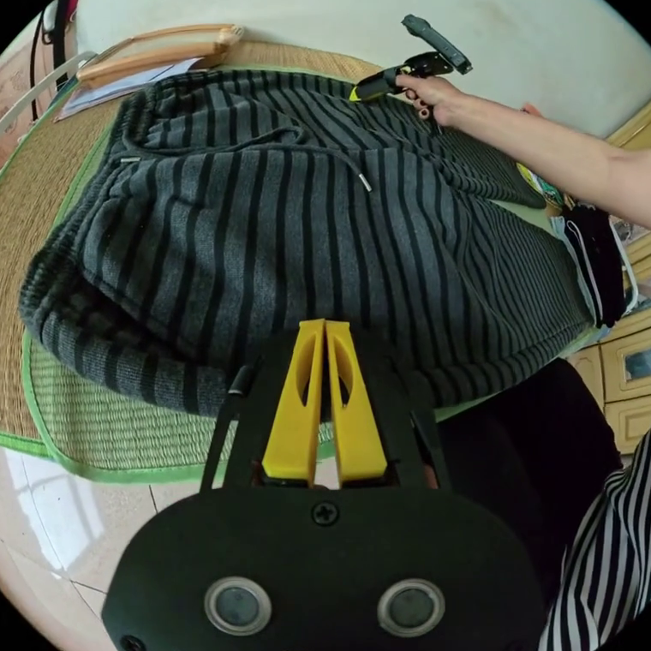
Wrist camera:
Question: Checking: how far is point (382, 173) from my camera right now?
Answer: 0.276 meters.

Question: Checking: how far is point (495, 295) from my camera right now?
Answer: 0.299 meters.

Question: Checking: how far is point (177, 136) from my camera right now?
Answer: 0.202 meters.

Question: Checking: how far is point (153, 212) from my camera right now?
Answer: 0.179 meters.

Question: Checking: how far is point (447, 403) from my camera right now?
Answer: 0.202 meters.

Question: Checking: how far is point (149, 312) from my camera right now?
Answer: 0.155 meters.

